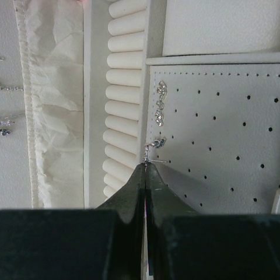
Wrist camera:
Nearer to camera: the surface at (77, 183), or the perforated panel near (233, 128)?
perforated panel near (233, 128)
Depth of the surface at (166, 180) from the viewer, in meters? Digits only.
0.148
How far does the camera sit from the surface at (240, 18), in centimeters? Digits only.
10.1
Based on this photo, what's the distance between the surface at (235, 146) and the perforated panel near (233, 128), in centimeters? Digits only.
0.8
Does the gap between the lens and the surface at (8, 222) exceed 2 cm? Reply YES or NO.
YES.
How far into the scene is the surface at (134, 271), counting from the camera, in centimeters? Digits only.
6.8
